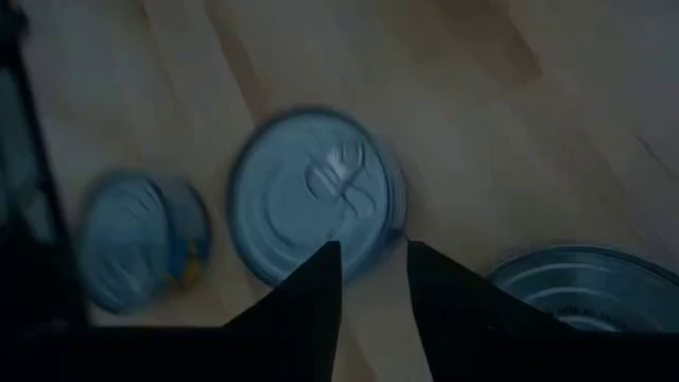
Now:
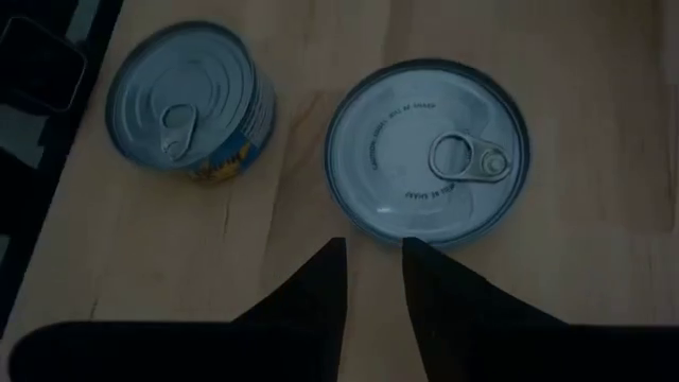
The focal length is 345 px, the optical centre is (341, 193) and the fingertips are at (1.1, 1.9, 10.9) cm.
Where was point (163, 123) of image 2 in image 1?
[125, 270]
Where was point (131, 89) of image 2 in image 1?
[90, 260]
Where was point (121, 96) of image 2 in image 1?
[86, 270]
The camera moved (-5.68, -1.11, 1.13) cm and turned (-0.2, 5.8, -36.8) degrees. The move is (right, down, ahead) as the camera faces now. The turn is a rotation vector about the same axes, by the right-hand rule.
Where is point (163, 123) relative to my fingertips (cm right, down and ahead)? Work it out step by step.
Match in image 1: (125, 270)
Lens distortion: small
Without the rotation = (125, 270) rotated by (0.2, -5.8, 36.8) degrees = (72, 108)
Shift in x = 72 − 163 = -91 px
Pixels from centre = 72 − 341 = -269 px
Depth = (focal length × move right − pixels from centre × move ahead) / shift = (345 × (-5.68) − (-269) × 1.13) / (-91) = (-1959.6 − (-303.97)) / (-91) = -1655.63 / (-91) = 18.2 cm
Right of the camera = (x − centre x) × depth / focal length = (163 − 341) × 18.2 / 345 = -9.4 cm
Down from the camera = (y − centre y) × depth / focal length = (123 − 193) × 18.2 / 345 = -3.7 cm
From the fingertips = (right, down, depth) − fingertips = (-9.4, -3.7, 18.2) − (1.1, 1.9, 10.9) = (-10.5, -5.6, 7.3) cm
Between the fingers? no
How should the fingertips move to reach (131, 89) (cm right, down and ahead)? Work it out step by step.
Match in image 1: (90, 260)
Lens distortion: small
Without the rotation = (90, 260) rotated by (0.2, -5.8, 36.8) degrees = (45, 75)
Shift in x = 45 − 131 = -86 px
Pixels from centre = 45 − 341 = -296 px
Depth = (focal length × move right − pixels from centre × move ahead) / shift = (345 × (-5.68) − (-296) × 1.13) / (-86) = (-1959.6 − (-334.48)) / (-86) = -1625.12 / (-86) = 18.9 cm
Right of the camera ≈ -11.6 cm
Down from the camera ≈ -5.8 cm
From the fingertips = (right, down, depth) − fingertips = (-11.6, -5.8, 18.9) − (1.1, 1.9, 10.9) = (-12.7, -7.7, 8.0) cm
Between the fingers? no
